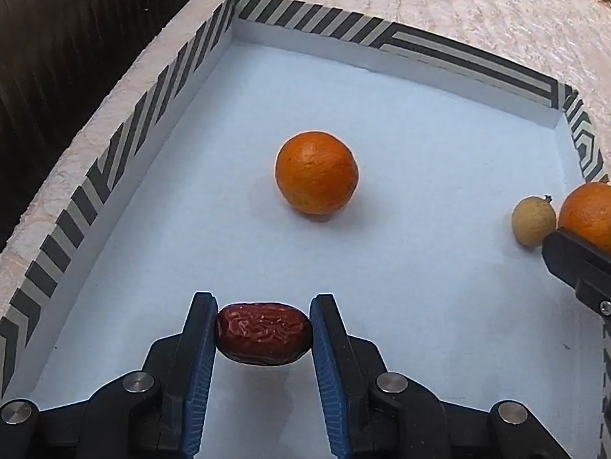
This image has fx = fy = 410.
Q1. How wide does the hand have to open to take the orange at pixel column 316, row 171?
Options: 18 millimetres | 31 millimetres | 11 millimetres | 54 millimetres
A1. 31 millimetres

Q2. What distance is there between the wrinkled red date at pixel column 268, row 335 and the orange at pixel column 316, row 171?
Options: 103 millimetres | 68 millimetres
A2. 68 millimetres

